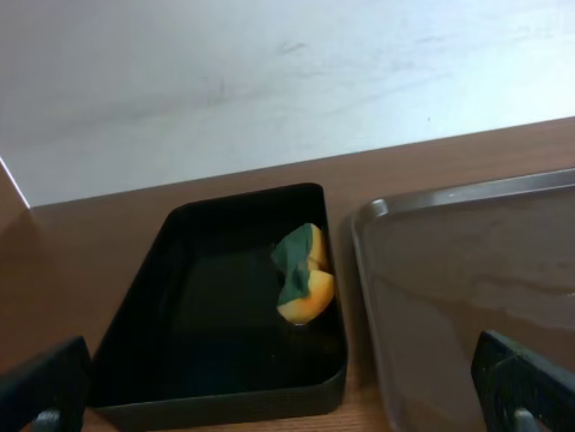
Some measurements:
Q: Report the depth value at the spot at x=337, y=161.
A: 60 centimetres
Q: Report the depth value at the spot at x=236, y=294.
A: 38 centimetres
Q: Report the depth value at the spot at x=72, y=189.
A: 69 centimetres
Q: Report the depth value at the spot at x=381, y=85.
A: 56 centimetres
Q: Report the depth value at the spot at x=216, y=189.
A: 61 centimetres
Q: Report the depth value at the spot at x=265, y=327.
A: 33 centimetres
